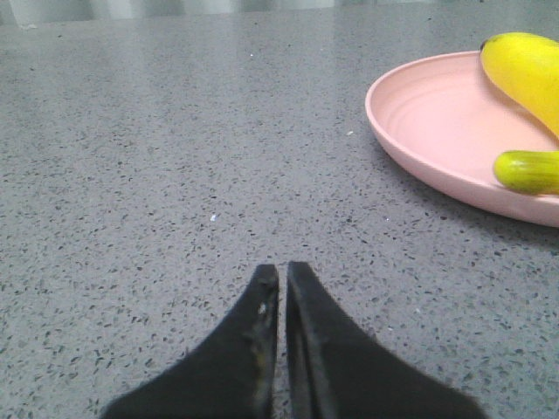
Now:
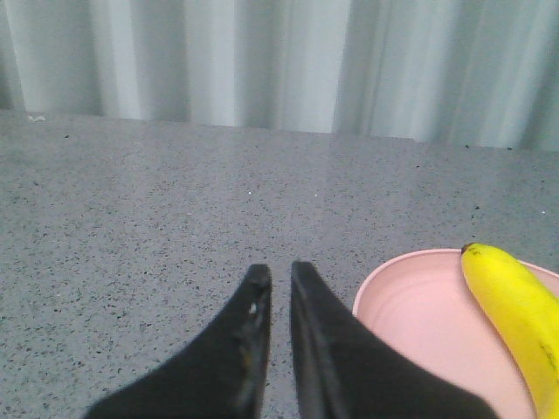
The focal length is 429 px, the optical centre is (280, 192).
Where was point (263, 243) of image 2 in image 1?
[268, 87]
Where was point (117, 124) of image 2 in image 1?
[109, 23]
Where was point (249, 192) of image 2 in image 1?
[250, 55]
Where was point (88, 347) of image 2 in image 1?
[96, 168]
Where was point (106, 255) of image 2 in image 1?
[108, 108]
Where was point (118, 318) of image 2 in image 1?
[124, 147]
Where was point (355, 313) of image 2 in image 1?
[367, 103]
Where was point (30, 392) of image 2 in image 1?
[40, 201]
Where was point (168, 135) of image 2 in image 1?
[162, 25]
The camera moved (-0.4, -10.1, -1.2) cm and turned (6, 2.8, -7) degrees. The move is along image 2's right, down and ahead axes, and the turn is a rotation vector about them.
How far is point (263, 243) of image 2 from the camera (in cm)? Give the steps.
Match in image 1: (268, 87)
Lens distortion: small
Without the rotation = (268, 87) rotated by (-6, -2.8, 7) degrees = (257, 131)
Parallax in y = 131 - 243 = -112 px
Pixels from centre = 131 - 192 = -61 px
Depth = (focal length * move down - pixels from centre * move ahead) / parallax = (429 * (-10.1) - (-61) * (-1.2)) / (-112) = (-4332.9 - 73.2) / (-112) = -4406.1 / (-112) = 39.3 cm
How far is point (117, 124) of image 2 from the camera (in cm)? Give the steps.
Match in image 1: (109, 23)
Lens distortion: small
Without the rotation = (109, 23) rotated by (-6, -2.8, 7) degrees = (110, 50)
Parallax in y = 50 - 124 = -74 px
Pixels from centre = 50 - 192 = -142 px
Depth = (focal length * move down - pixels from centre * move ahead) / parallax = (429 * (-10.1) - (-142) * (-1.2)) / (-74) = (-4332.9 - 170.4) / (-74) = -4503.3 / (-74) = 60.9 cm
